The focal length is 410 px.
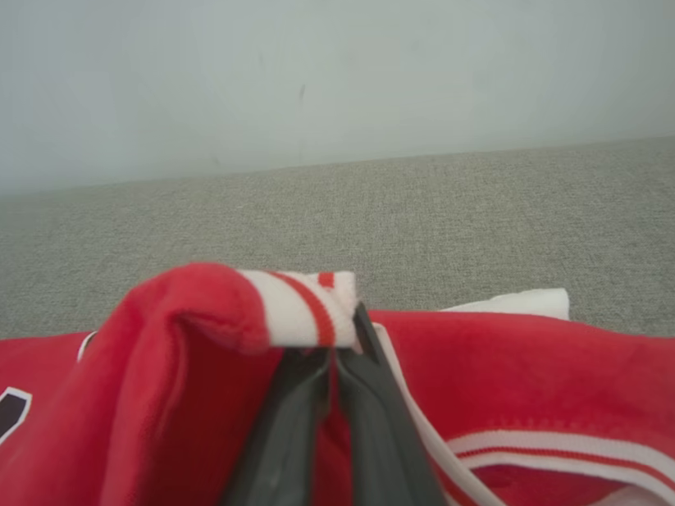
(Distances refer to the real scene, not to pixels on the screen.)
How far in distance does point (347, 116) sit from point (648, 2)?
27.1 centimetres

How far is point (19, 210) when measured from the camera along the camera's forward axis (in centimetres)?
29.2

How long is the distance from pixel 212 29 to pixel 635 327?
0.383 m

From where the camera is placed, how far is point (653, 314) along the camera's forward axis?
17.2cm

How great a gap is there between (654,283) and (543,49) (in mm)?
258

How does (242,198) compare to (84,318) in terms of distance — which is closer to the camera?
(84,318)

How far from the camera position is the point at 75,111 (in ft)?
1.372

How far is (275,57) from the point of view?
374 mm

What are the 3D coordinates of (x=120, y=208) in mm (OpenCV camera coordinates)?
(-150, -30, 281)

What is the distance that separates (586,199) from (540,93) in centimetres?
18.3

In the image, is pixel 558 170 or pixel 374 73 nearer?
pixel 558 170

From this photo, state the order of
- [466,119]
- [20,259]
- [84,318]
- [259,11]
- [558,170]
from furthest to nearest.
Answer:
[466,119] → [259,11] → [558,170] → [20,259] → [84,318]

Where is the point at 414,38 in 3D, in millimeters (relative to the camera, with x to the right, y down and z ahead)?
(68, -188, 356)

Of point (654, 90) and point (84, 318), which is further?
point (654, 90)

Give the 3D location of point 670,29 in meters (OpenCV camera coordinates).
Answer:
(0.284, -0.191, 0.329)

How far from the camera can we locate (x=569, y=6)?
328 millimetres

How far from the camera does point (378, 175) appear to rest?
0.290 m

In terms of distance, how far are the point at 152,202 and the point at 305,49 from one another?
0.198 m

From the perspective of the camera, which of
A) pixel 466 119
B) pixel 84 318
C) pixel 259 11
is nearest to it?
pixel 84 318

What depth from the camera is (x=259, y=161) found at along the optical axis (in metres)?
0.448

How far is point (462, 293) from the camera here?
188mm

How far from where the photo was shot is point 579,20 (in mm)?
335

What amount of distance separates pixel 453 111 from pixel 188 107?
0.265 meters
